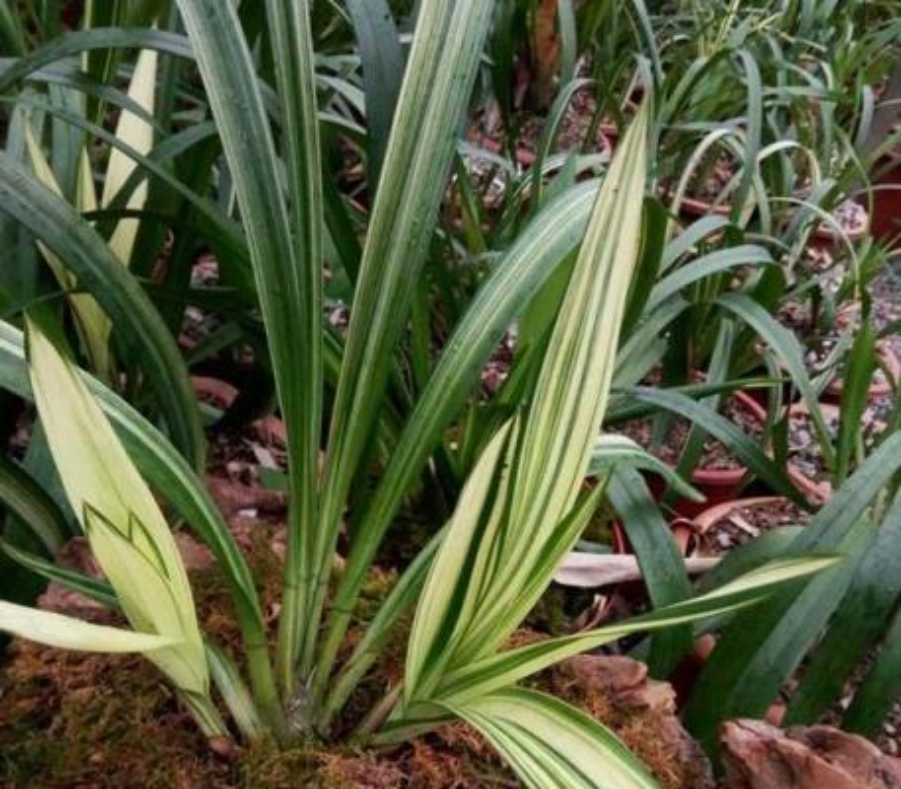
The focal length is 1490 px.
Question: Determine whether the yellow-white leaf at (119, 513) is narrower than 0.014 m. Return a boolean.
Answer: false

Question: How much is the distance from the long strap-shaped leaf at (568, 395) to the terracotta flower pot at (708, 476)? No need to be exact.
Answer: 0.53 m

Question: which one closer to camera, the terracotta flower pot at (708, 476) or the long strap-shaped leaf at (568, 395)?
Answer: the long strap-shaped leaf

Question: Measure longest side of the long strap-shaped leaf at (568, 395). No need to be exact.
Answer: 0.26 m

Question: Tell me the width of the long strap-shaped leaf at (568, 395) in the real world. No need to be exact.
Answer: 0.03 m

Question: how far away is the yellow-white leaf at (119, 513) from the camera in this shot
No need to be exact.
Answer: 0.64 m

